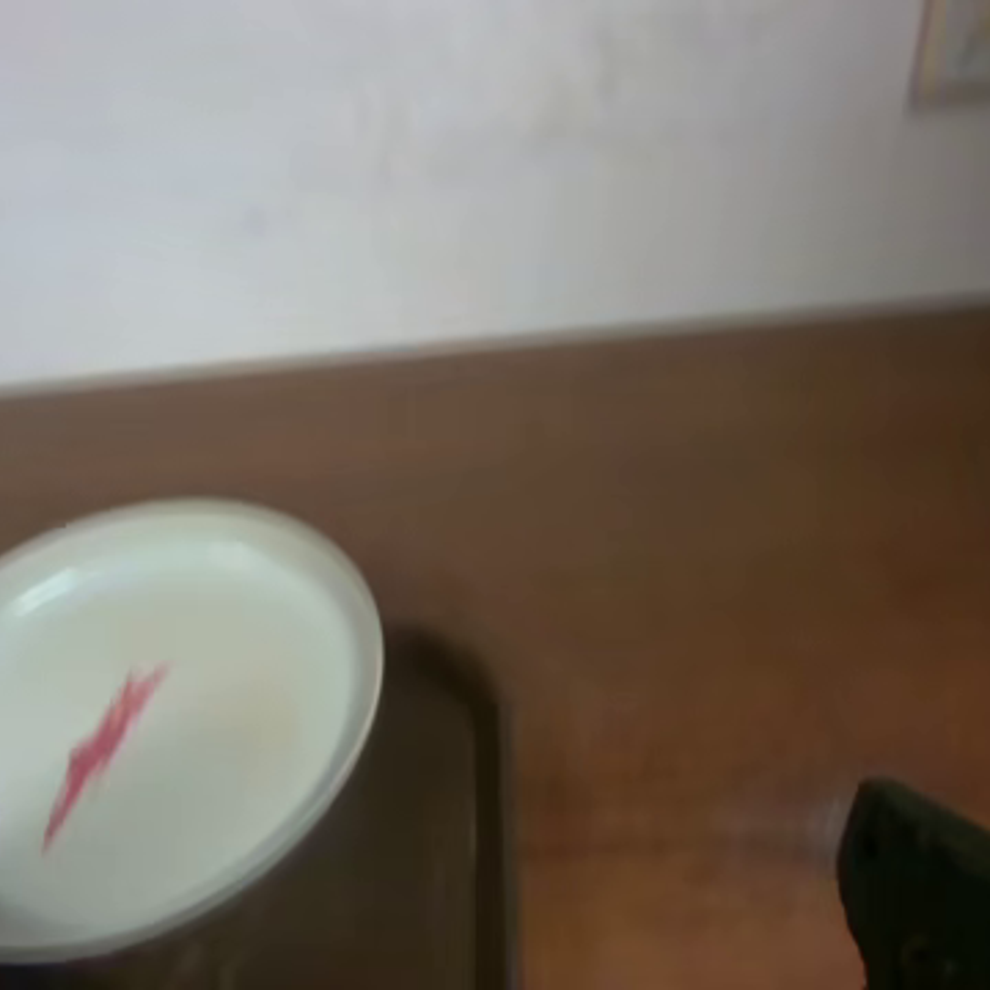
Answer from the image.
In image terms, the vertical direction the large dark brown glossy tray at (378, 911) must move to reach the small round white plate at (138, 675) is up.
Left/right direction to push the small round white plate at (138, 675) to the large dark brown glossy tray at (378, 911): right.
